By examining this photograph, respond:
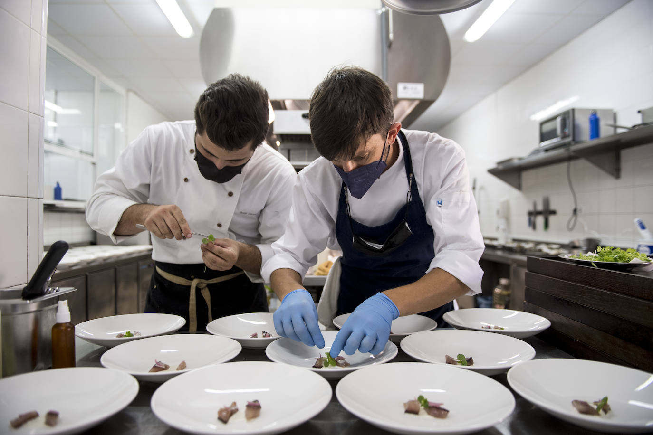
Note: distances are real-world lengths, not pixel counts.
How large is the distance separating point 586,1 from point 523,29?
0.57 m

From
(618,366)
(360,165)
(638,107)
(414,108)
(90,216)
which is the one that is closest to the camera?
(618,366)

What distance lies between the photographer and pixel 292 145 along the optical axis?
12.1 ft

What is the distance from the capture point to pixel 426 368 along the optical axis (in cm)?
91

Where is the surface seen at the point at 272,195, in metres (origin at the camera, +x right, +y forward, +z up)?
(-0.26, 1.88, 0.11)

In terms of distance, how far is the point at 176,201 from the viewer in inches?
72.2

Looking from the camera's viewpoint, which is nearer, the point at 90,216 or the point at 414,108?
the point at 90,216

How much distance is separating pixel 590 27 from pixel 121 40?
4698mm

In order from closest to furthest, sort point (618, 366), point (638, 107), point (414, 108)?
point (618, 366) < point (414, 108) < point (638, 107)

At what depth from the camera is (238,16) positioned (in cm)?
263

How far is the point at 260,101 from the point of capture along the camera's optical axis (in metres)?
1.54

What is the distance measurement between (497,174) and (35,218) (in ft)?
16.0

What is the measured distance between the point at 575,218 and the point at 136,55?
5083 millimetres

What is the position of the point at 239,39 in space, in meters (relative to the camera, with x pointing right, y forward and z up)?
(-0.58, 2.63, 1.19)

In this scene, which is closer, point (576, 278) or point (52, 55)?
point (576, 278)

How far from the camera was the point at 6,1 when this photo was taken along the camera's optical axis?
111 cm

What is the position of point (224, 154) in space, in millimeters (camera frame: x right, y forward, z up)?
(-403, 1550, 248)

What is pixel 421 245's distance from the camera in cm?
159

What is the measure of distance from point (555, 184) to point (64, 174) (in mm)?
5509

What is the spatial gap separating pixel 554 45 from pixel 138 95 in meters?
5.56

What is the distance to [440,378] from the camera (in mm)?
878

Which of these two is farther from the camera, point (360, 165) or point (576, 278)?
point (360, 165)

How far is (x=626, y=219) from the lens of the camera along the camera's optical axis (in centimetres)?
335
